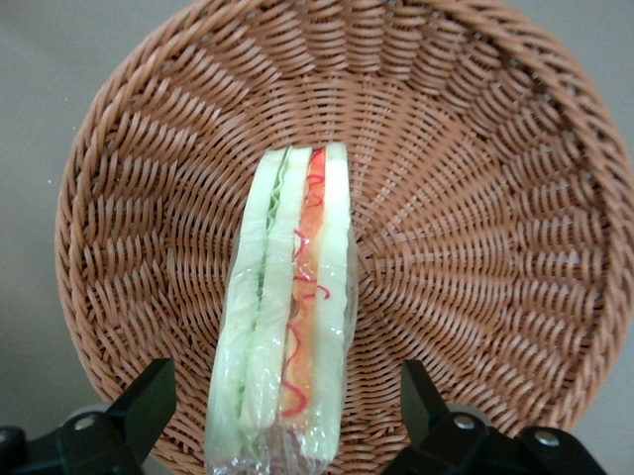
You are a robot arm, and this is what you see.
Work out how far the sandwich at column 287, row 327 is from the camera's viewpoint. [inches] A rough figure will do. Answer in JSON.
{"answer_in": 6}
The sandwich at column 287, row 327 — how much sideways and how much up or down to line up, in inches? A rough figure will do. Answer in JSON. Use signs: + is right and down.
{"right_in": 0, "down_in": -1}
